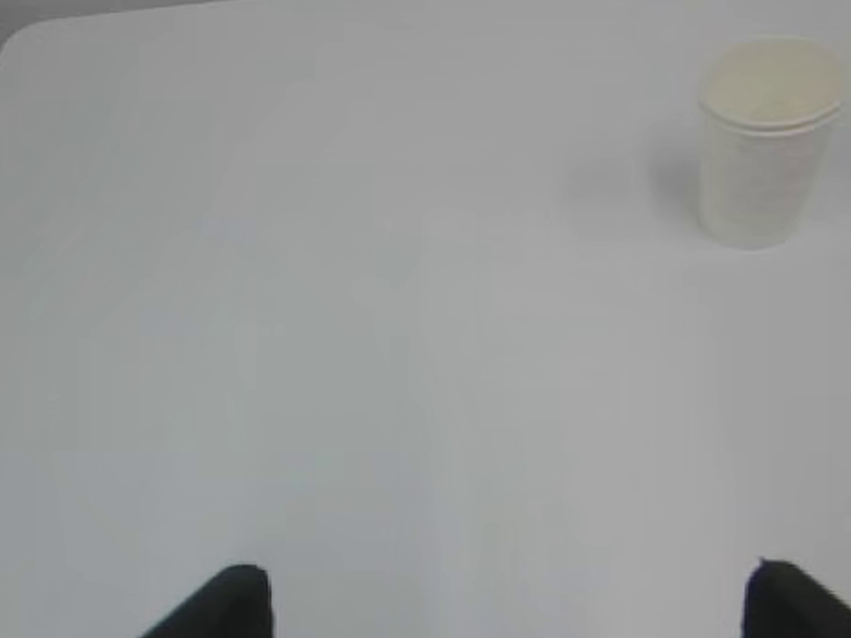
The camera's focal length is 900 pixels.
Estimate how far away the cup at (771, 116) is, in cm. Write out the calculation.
Real size ~ 10.1 cm
Edges: (771, 37), (771, 244)
Size in the image = 244 - 37 = 207 px
Depth = focal length * real size / size in the image = 900 * 10.1 / 207 = 43.9 cm
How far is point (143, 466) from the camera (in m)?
0.42
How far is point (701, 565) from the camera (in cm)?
36.8
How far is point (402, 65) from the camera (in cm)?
59.8
